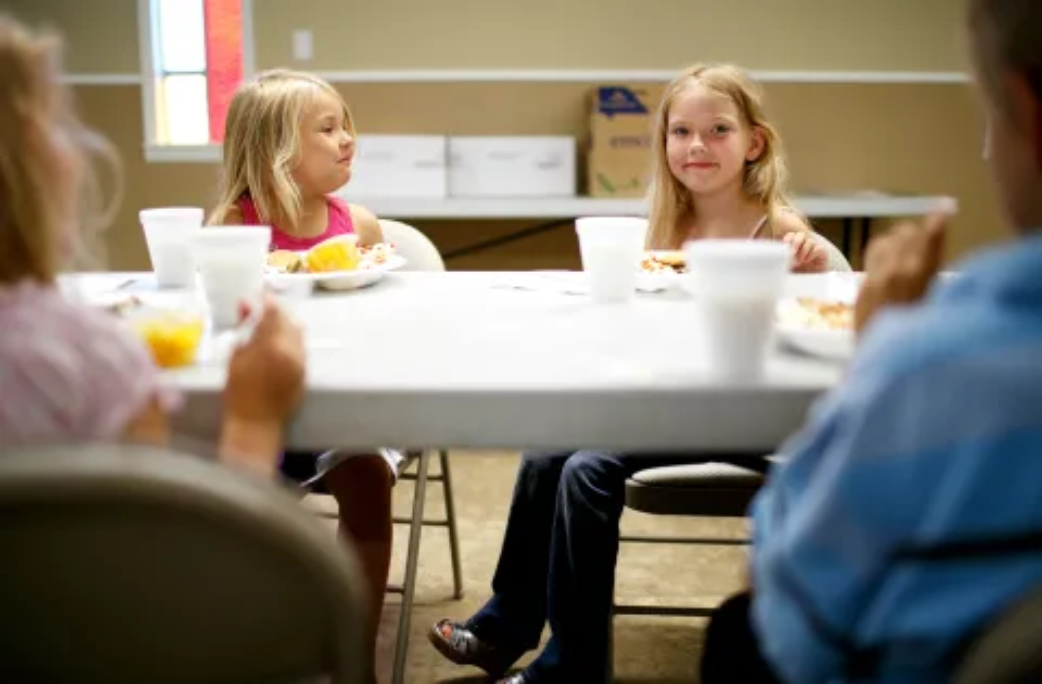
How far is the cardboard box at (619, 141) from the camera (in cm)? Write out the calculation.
Endpoints: (625, 84), (620, 198)
True size ≈ 39.3 cm
Size in the image = √((625 − 620)² + (198 − 84)²) = 114 px
Focal length ≈ 1110 px
Depth = focal length × true size ÷ size in the image = 1110 × 39.3 ÷ 114 = 382.7 cm
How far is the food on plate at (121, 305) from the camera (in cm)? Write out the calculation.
Endpoints: (105, 310), (142, 301)
True size ≈ 4.8 cm
Size in the image = √((142 − 105)² + (310 − 301)²) = 38 px
Depth = focal length × true size ÷ size in the image = 1110 × 4.8 ÷ 38 = 140.2 cm
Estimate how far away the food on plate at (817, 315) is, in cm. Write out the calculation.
Endpoints: (779, 310), (854, 318)
True size ≈ 7.8 cm
Size in the image = √((854 − 779)² + (318 − 310)²) = 75 px
Depth = focal length × true size ÷ size in the image = 1110 × 7.8 ÷ 75 = 115.4 cm
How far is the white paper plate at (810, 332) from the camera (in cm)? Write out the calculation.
Endpoints: (776, 328), (853, 328)
True size ≈ 7.3 cm
Size in the image = 853 − 776 = 77 px
Depth = focal length × true size ÷ size in the image = 1110 × 7.3 ÷ 77 = 105.2 cm
